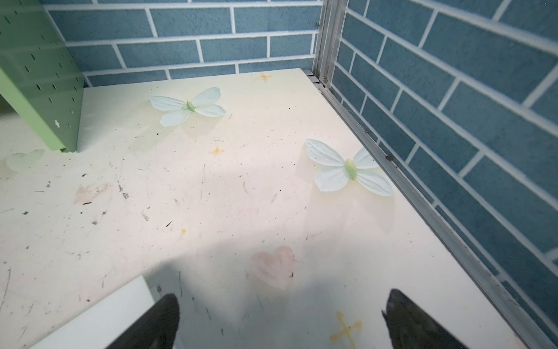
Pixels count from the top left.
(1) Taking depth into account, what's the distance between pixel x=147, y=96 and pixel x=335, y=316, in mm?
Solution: 368 mm
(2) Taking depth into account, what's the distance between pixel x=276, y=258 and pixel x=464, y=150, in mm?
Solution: 241 mm
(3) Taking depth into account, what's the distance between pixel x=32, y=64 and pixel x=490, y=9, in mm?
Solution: 455 mm
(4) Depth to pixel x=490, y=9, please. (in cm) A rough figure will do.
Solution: 20 cm
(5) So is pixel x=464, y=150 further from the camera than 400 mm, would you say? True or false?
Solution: false
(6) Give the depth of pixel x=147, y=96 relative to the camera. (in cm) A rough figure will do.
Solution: 33 cm
